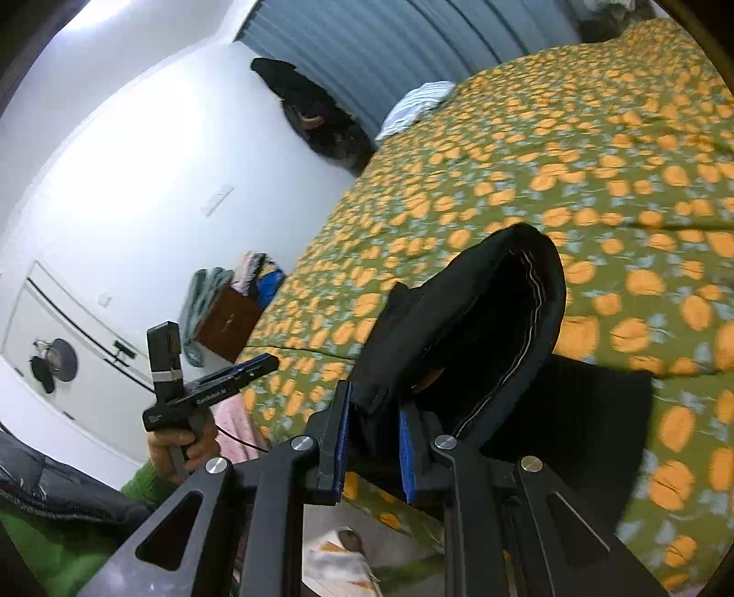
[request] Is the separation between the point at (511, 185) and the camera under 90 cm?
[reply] yes
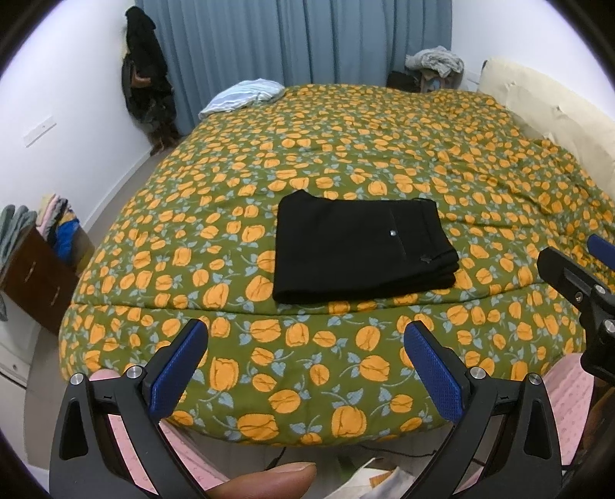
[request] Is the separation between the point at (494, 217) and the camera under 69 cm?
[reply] yes
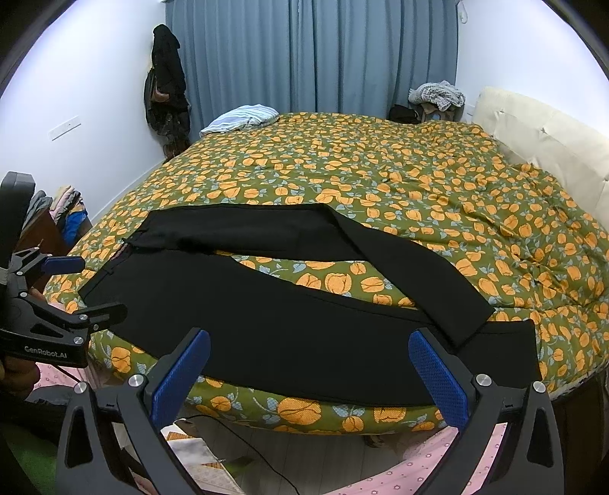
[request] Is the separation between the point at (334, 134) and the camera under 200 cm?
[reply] yes
